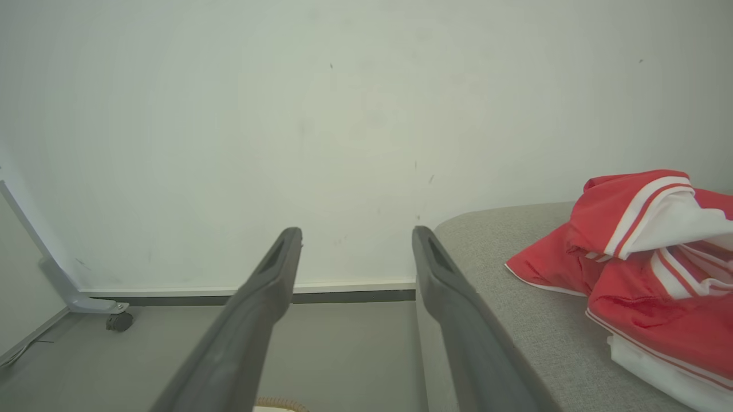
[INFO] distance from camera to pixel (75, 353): 73.4 centimetres
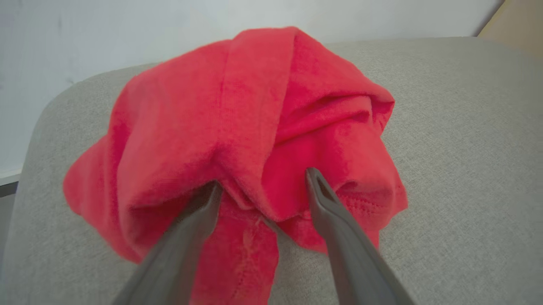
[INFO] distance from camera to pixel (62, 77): 34.0 centimetres
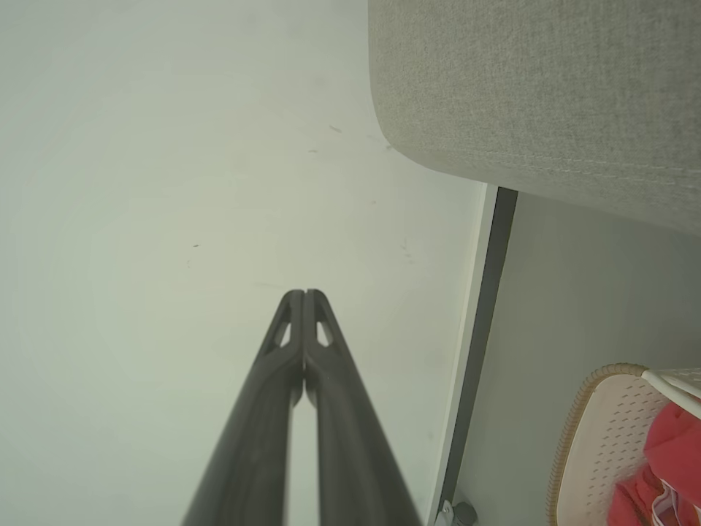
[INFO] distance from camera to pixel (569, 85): 16.7 centimetres
